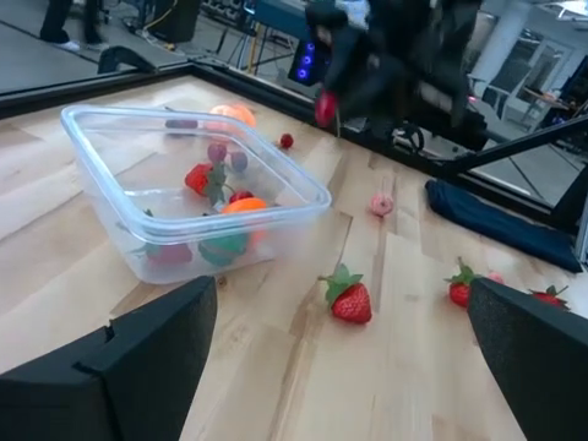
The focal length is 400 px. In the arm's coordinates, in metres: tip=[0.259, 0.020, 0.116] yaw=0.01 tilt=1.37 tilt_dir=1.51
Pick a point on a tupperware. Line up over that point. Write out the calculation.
Tupperware: at (180, 240)
Spot straight below the gripper: below the picture
Error right in the picture ~ -0.066 m
Error up in the picture ~ 0.136 m
Picture right, in the arm's axes = (cos(yaw), sin(yaw)) = (cos(0.01), sin(0.01)) = (1.000, 0.010)
Picture up, in the arm's axes = (-sin(yaw), cos(yaw)) = (-0.010, 1.000)
Move = error right * picture right + error up * picture up = -0.066 * (1.000, 0.010) + 0.136 * (-0.010, 1.000) = (-0.067, 0.135) m
Goal = tip + move = (0.259, 0.020) + (-0.067, 0.135) = (0.192, 0.155) m
Distance to move = sqrt((-0.067)**2 + 0.135**2) = 0.151 m
Lined up before moving (within 0.02 m)? 0.151 >= 0.02, so no
